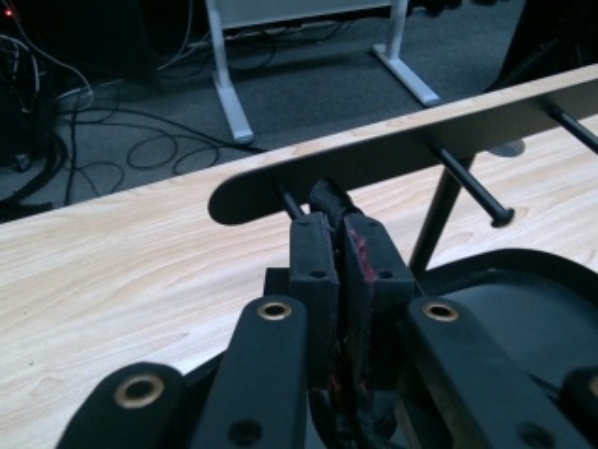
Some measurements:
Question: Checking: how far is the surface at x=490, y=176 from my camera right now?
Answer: About 415 mm.

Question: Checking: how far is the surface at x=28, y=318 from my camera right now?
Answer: About 317 mm.

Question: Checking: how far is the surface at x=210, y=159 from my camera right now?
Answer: About 1385 mm.

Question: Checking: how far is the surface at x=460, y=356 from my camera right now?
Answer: About 60 mm.

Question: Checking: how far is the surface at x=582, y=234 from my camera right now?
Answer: About 367 mm.

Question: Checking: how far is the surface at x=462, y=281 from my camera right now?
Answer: About 331 mm.

